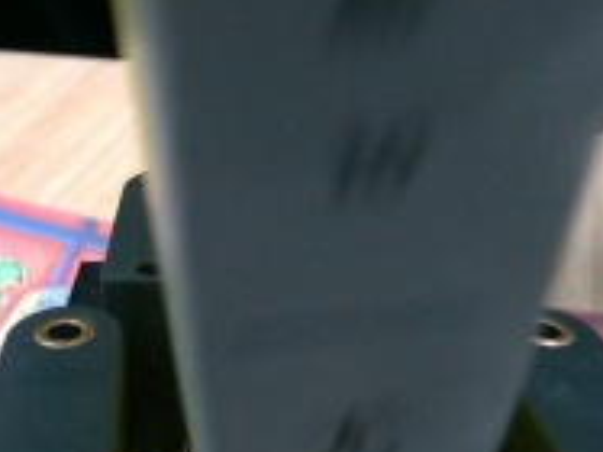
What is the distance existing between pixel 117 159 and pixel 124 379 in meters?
0.336

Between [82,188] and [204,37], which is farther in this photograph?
[82,188]

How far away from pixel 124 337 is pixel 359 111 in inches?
1.61

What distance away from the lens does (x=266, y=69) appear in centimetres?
4.3

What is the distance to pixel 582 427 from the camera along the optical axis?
0.217 feet

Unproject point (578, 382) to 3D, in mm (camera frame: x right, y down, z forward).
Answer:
(27, 16, 73)

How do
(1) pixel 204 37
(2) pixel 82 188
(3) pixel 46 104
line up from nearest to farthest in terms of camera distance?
1. (1) pixel 204 37
2. (2) pixel 82 188
3. (3) pixel 46 104

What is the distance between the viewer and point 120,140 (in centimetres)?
40.5

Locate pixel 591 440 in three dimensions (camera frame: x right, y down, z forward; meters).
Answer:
(0.025, 0.019, 0.065)

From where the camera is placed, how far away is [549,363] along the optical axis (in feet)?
0.249

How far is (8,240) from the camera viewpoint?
240 millimetres

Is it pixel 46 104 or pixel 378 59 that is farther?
pixel 46 104

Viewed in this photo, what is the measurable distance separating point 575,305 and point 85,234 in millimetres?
193

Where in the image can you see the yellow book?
[385,227]

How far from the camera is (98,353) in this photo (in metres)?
0.070

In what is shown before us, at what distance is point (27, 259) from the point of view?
9.20 inches

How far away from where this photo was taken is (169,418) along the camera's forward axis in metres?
0.087

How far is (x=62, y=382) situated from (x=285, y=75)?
3.9cm
